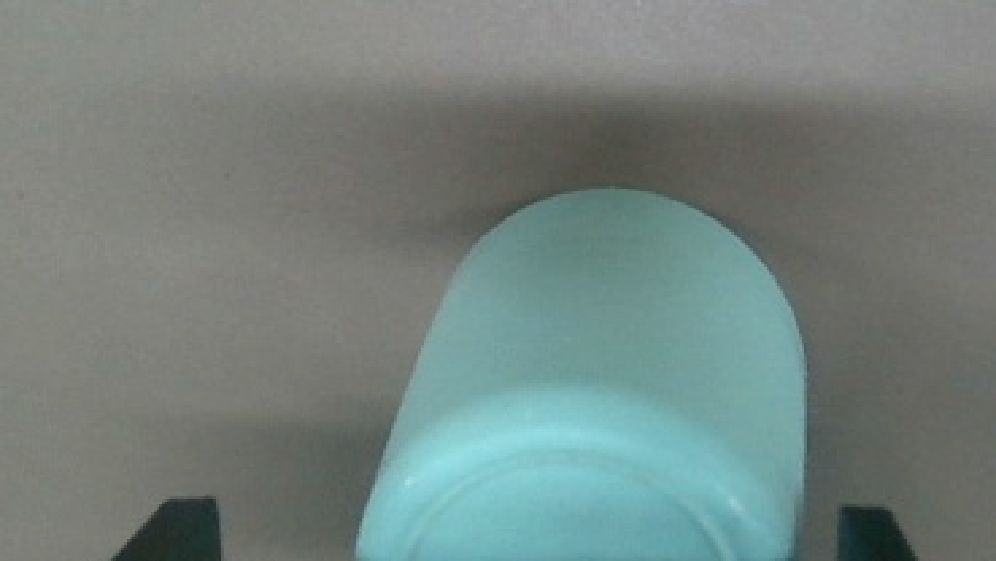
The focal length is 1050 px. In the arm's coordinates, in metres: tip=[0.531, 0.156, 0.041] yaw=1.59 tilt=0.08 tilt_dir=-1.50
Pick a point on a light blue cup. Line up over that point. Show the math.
Light blue cup: at (576, 551)
Going straight down, the gripper lands at: (539, 532)
Error right in the picture: about 0.009 m
Error up in the picture: about 0.017 m
Picture right, in the arm's axes = (cos(yaw), sin(yaw)) = (cos(1.59), sin(1.59)) = (-0.019, 1.000)
Picture up, in the arm's axes = (-sin(yaw), cos(yaw)) = (-1.000, -0.019)
Move = error right * picture right + error up * picture up = 0.009 * (-0.019, 1.000) + 0.017 * (-1.000, -0.019) = (-0.017, 0.009) m
New position = tip + move = (0.531, 0.156) + (-0.017, 0.009) = (0.514, 0.165) m
Distance to move = sqrt((-0.017)^2 + 0.009^2) = 0.019 m
Lined up before the move (within 0.02 m)? 0.019 < 0.02, so yes
